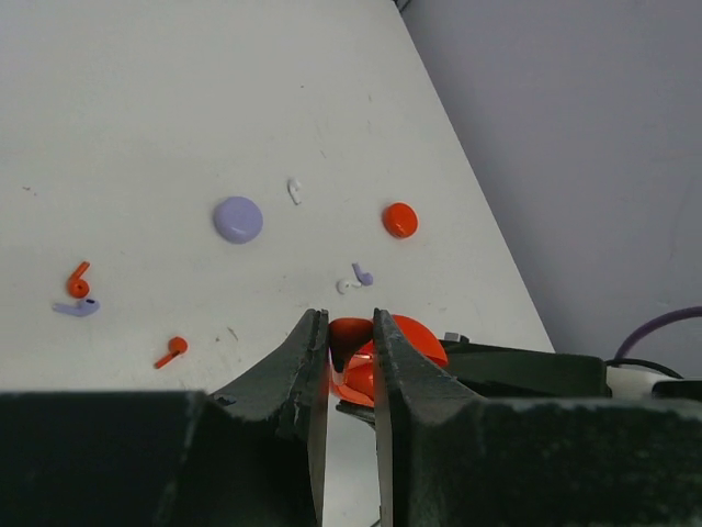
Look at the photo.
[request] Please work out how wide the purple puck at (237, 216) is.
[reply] Approximately 0.05 m
